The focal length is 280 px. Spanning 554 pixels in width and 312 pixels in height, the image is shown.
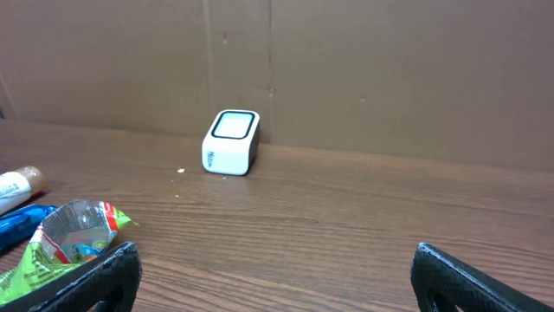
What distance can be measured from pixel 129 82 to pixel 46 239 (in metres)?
0.51

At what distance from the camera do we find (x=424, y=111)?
1.822 ft

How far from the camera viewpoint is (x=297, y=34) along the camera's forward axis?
55.4 centimetres

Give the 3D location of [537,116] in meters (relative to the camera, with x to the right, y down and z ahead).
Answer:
(0.486, -0.071, 0.513)

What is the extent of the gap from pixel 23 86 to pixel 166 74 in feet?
1.50

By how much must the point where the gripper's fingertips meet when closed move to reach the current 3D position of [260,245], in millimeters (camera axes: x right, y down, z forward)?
(-17, 81, 264)

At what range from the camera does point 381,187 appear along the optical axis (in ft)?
1.60

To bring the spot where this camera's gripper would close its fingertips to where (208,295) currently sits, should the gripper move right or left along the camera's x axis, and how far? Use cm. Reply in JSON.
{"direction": "left", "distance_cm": 6.9}

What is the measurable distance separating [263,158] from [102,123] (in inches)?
19.05

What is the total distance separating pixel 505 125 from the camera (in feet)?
1.74

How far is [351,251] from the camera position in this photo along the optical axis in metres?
0.35

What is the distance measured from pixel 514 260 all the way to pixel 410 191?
0.16 metres

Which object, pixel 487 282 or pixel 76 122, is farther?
pixel 76 122

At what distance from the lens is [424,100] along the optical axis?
0.55 metres

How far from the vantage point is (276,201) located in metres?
0.45

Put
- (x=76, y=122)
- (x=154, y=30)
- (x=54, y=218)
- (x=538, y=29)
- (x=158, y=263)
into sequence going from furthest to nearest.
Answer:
(x=76, y=122) > (x=154, y=30) > (x=538, y=29) > (x=158, y=263) > (x=54, y=218)

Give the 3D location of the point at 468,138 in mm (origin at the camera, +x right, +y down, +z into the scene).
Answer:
(388, -33, 556)

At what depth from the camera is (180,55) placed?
629 mm

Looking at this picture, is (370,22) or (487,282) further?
(370,22)

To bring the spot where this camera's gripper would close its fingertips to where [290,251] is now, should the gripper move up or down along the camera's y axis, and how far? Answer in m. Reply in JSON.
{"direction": "down", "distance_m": 0.086}

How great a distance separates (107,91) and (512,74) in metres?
0.88

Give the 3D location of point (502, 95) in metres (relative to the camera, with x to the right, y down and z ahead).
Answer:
(0.421, -0.109, 0.513)

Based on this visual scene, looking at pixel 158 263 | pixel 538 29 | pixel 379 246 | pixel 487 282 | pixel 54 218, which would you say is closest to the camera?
pixel 487 282

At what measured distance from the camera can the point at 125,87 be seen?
0.70 meters

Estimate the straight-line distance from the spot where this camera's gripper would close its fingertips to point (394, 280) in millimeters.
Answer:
275

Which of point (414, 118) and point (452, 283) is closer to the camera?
point (452, 283)

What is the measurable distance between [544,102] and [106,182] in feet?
2.63
